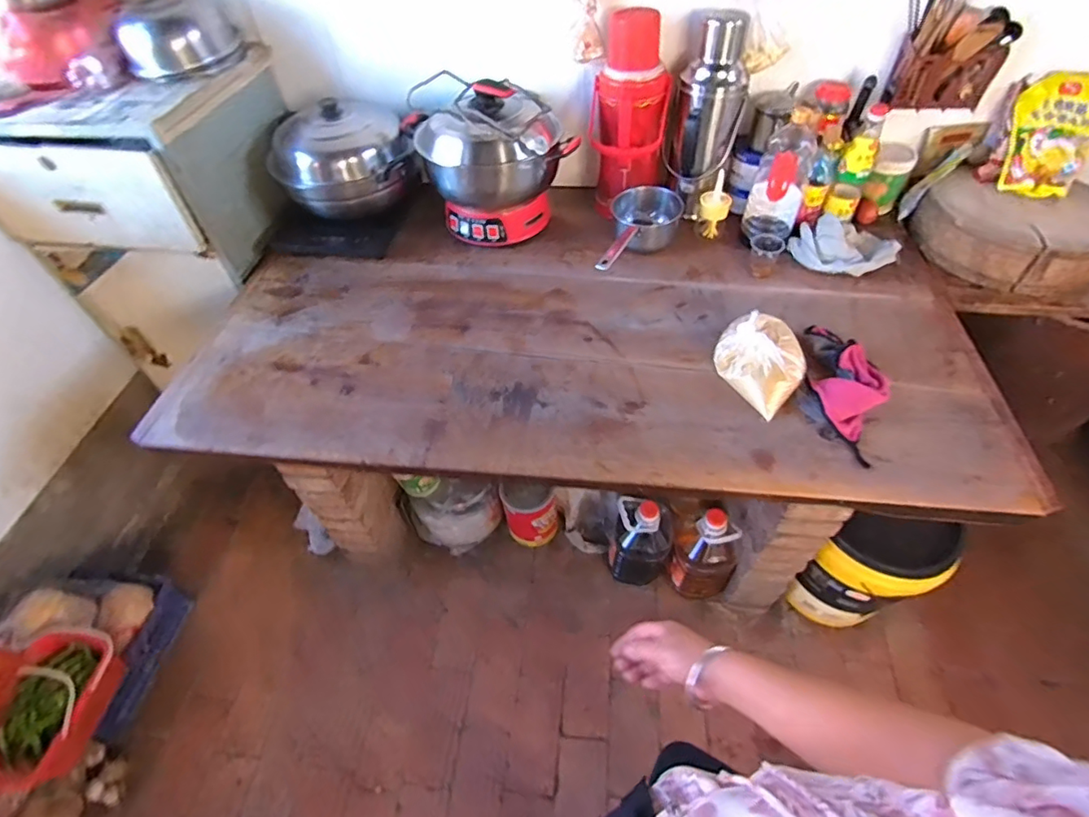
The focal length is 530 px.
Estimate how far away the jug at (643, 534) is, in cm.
139.9
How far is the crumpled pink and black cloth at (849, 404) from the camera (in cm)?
95.2
